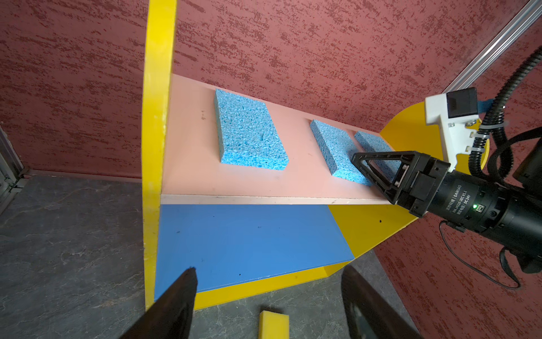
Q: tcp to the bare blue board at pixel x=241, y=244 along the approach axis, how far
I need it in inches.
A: Still 9.9 inches.
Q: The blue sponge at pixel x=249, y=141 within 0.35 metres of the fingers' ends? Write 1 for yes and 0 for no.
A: 1
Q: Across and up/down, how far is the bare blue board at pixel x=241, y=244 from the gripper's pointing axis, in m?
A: The sideways and vertical offset from the gripper's axis to the bare blue board at pixel x=241, y=244 is 0.061 metres to the left and 0.251 metres down.
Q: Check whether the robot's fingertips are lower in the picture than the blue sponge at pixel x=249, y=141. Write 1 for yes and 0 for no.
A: 1.
